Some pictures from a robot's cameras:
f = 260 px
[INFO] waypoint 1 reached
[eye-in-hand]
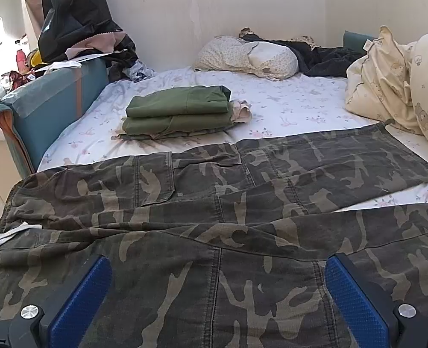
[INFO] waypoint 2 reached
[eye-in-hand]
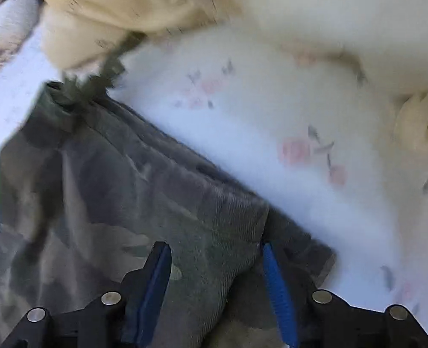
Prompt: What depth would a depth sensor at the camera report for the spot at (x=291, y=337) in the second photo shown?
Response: From the lens, the spot at (x=291, y=337) in the second photo shown is about 6.5 cm away.

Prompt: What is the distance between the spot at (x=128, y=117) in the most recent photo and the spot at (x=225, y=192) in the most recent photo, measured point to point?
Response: The distance of the spot at (x=128, y=117) in the most recent photo from the spot at (x=225, y=192) in the most recent photo is about 10.1 cm.

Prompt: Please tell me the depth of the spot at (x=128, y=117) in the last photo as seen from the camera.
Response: The depth of the spot at (x=128, y=117) in the last photo is 18.8 cm.

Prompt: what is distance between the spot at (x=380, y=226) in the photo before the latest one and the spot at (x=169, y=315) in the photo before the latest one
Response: The spot at (x=169, y=315) in the photo before the latest one lies at a distance from the spot at (x=380, y=226) in the photo before the latest one of about 32.9 cm.

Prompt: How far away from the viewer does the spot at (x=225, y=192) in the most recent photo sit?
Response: The range from the camera to the spot at (x=225, y=192) in the most recent photo is 13.8 cm.

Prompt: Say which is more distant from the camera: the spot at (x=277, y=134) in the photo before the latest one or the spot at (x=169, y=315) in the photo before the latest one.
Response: Of the spot at (x=277, y=134) in the photo before the latest one and the spot at (x=169, y=315) in the photo before the latest one, the one sitting further away is the spot at (x=277, y=134) in the photo before the latest one.

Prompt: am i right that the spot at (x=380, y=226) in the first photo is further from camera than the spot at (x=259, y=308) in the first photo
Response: yep

